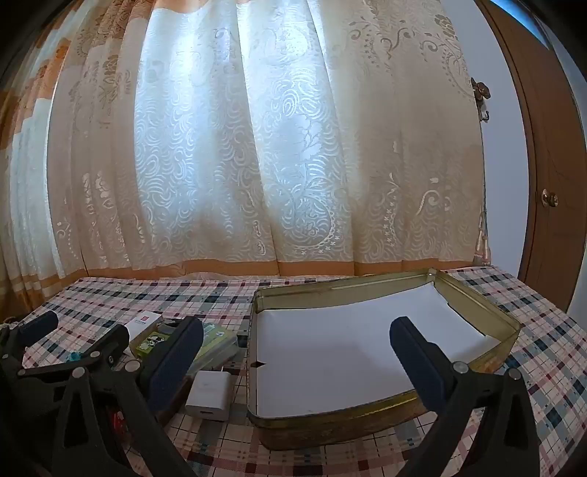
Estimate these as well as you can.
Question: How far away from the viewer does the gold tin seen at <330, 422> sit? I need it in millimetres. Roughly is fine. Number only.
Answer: 115

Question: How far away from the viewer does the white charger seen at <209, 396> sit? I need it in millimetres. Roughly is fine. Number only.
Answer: 157

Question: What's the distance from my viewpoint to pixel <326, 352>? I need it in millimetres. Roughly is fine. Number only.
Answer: 228

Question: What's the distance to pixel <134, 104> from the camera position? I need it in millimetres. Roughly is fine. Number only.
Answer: 299

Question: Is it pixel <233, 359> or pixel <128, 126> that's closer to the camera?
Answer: pixel <233, 359>

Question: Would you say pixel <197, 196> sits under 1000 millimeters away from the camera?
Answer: yes

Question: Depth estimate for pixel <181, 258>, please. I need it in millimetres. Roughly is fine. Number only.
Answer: 453

